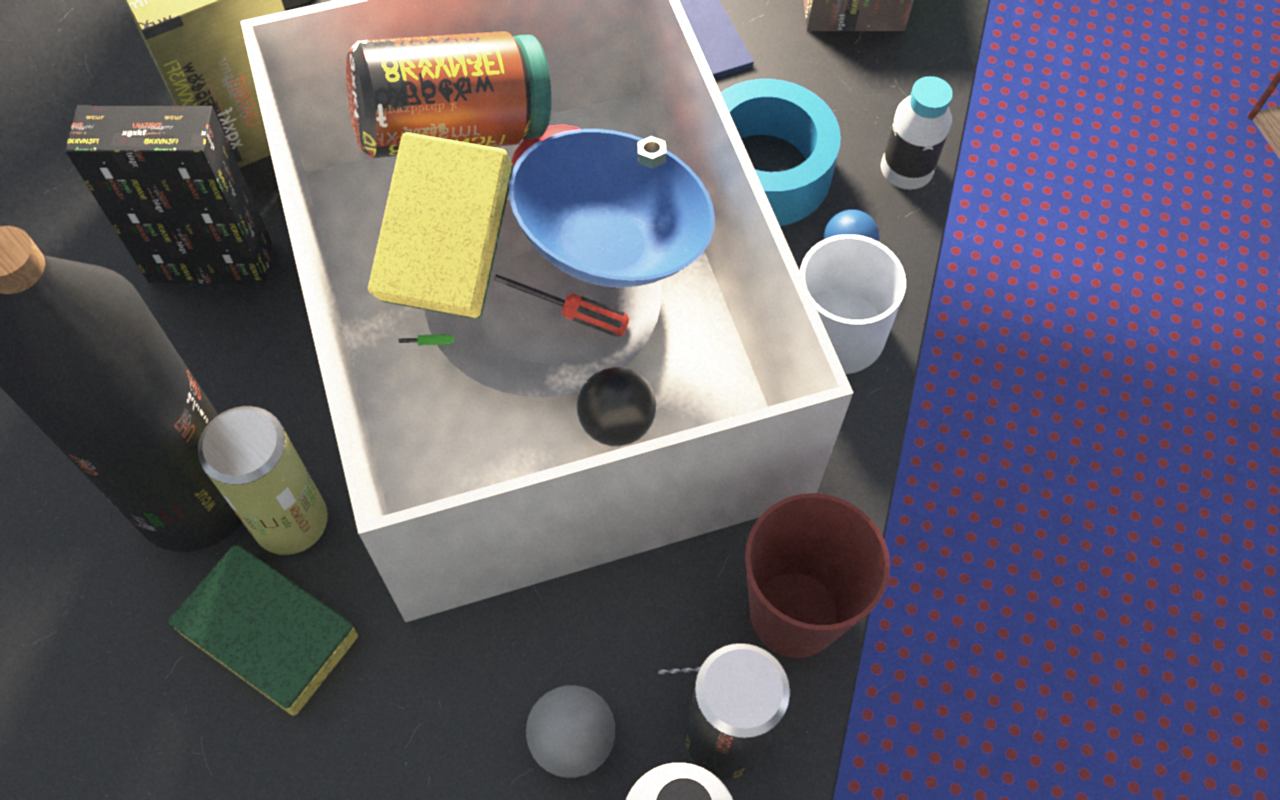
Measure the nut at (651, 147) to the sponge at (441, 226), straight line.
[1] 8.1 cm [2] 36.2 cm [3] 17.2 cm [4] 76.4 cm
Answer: 3
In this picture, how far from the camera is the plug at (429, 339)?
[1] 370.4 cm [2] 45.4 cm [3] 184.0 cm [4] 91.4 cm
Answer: 4
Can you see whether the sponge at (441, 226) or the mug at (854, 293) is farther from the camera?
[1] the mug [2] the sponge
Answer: 1
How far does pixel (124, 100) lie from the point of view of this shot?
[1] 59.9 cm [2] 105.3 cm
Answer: 2
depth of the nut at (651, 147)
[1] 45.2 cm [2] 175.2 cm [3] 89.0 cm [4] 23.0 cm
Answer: 3
